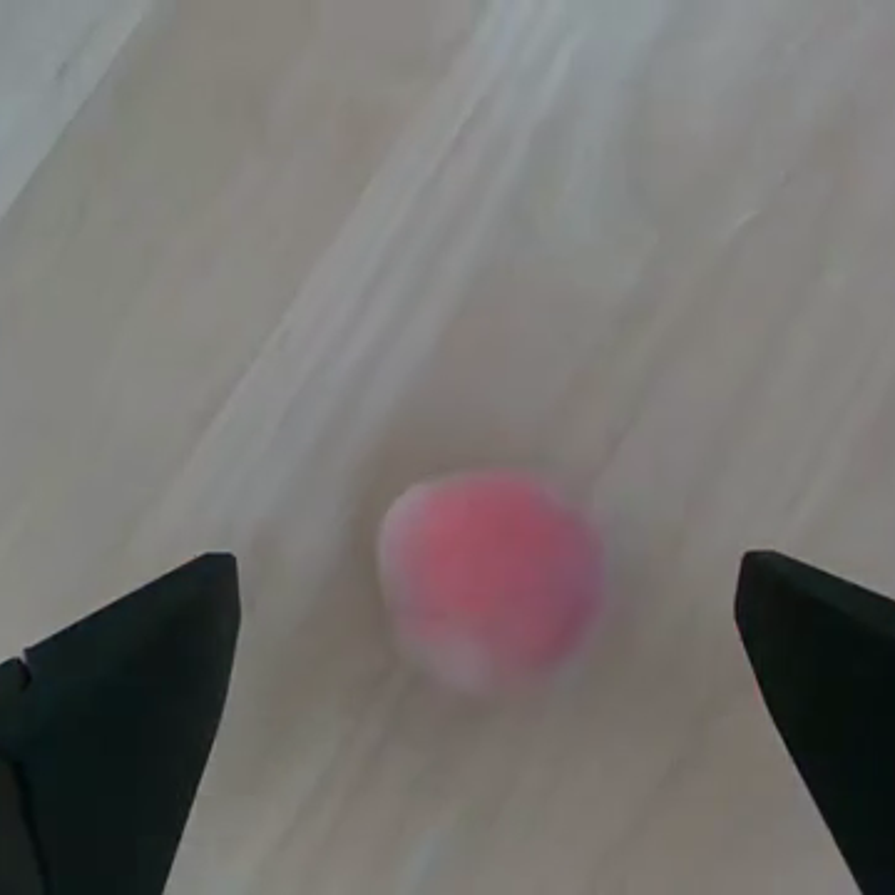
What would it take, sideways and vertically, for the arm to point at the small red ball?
1 mm to the left and 7 mm up
